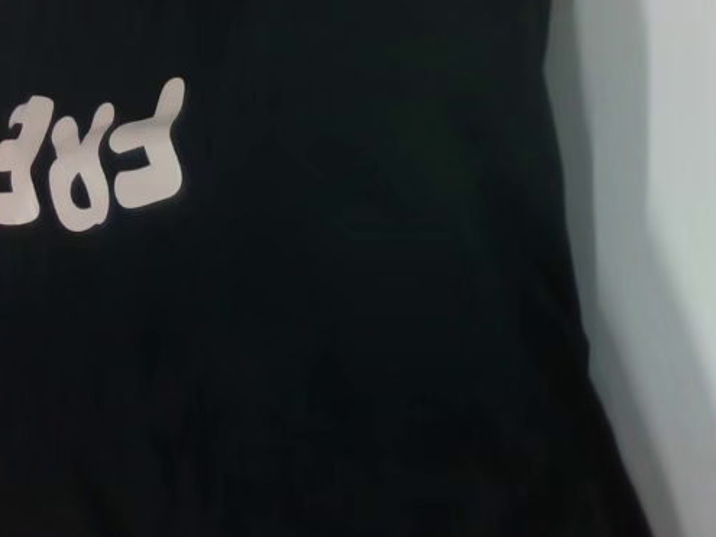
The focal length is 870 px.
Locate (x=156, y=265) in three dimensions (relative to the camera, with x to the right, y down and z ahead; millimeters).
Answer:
(-71, -1, 309)

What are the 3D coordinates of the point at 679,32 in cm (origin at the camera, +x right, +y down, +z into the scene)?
(8.2, -6.0, 22.5)

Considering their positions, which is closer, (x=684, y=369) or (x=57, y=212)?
(x=684, y=369)

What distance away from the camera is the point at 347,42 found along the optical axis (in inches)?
10.87

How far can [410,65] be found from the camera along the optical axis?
0.26m

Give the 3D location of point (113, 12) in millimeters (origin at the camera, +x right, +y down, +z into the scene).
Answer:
(-97, -102, 354)

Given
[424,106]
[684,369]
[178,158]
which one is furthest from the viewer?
[178,158]

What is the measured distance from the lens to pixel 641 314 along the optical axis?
221mm

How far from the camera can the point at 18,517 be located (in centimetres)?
32.8

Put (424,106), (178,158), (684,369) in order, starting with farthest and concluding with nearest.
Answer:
1. (178,158)
2. (424,106)
3. (684,369)

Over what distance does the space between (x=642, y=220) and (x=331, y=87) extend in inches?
4.21

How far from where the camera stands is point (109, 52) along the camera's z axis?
0.35 meters

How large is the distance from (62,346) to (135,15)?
13.1 centimetres

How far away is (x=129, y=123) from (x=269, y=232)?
89mm

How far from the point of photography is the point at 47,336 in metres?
0.34

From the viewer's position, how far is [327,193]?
10.66 inches

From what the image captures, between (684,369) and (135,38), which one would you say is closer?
(684,369)

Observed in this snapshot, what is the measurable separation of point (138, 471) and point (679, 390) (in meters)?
0.18

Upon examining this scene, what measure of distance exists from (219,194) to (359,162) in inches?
2.27

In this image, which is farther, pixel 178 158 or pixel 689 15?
pixel 178 158

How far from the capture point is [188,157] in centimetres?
31.0

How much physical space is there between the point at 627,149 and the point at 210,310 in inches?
5.57

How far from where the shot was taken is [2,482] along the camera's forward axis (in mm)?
338
